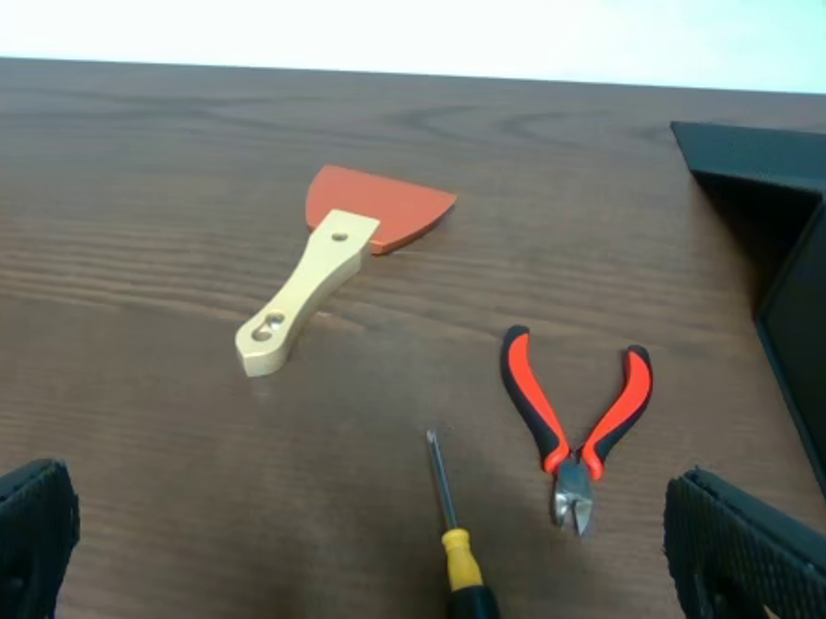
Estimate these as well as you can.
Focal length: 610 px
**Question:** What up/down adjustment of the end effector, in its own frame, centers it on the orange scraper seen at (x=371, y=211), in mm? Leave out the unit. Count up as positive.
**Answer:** -56

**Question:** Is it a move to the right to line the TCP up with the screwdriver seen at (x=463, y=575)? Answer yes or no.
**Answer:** yes

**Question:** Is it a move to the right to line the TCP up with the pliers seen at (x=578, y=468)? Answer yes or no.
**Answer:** yes

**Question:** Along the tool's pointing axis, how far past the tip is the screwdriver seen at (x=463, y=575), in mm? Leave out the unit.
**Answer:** 79

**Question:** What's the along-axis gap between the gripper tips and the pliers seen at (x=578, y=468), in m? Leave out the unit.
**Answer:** 0.12

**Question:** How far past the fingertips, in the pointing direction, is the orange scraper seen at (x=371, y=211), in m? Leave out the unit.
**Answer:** 0.30

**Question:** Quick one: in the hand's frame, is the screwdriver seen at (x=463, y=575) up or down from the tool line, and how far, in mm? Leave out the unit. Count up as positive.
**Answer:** -118

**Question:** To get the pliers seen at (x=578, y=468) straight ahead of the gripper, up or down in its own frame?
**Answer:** down

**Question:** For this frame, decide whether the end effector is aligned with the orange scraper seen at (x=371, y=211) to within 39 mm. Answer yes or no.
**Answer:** no

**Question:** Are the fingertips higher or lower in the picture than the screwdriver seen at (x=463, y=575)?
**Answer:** higher

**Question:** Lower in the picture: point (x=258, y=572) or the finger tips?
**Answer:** point (x=258, y=572)

